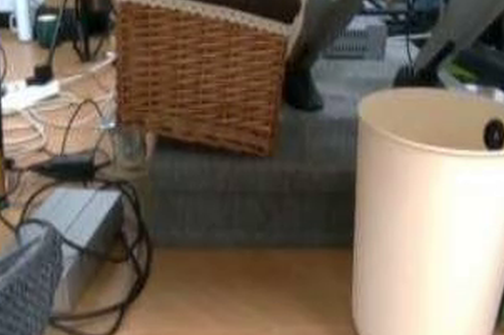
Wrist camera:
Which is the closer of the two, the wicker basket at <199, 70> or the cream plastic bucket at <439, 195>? cream plastic bucket
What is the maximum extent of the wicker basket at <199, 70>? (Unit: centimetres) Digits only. 29.2
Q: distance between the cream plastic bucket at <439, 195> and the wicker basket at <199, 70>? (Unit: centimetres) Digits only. 48.6
